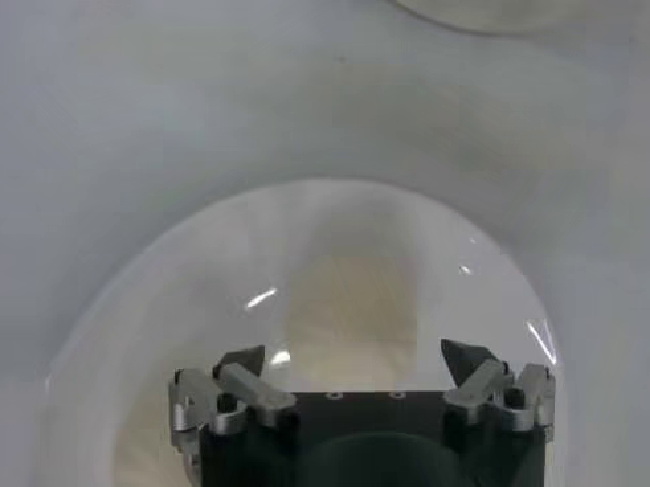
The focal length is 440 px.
How much distance separates the camera from pixel <528, 200>? Reply in plain English. -> The distance between the lens and pixel <528, 200> is 29.5 cm.
Of the two, pixel <89, 395> and pixel <328, 330>, which is closest to the camera? Reply in plain English. -> Depth-wise, of pixel <89, 395> and pixel <328, 330>, the nearer is pixel <89, 395>.
Can you see whether pixel <48, 437> or pixel <486, 285> is farther from the camera? Reply in plain English. -> From the camera's viewpoint, the farther of pixel <48, 437> and pixel <486, 285> is pixel <486, 285>.
